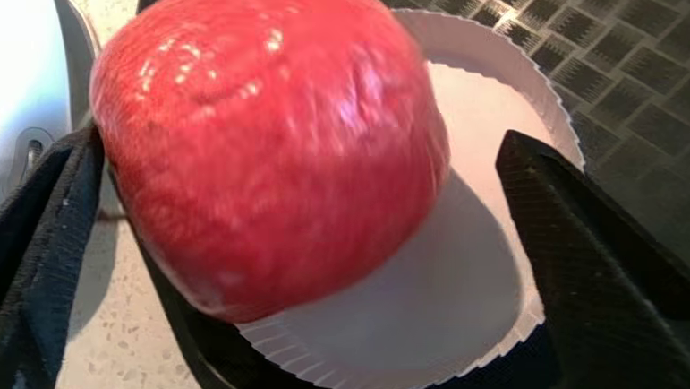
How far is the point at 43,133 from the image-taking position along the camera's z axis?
21.0 centimetres

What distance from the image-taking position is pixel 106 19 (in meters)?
0.279

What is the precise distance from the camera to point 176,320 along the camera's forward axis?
0.186 meters

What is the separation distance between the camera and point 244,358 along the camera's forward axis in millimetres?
184

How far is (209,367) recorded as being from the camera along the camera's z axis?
17.9 cm

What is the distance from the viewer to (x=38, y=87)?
0.210m

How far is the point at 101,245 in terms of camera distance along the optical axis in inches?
9.16

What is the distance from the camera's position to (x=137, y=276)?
219 mm

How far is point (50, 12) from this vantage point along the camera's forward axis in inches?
8.94
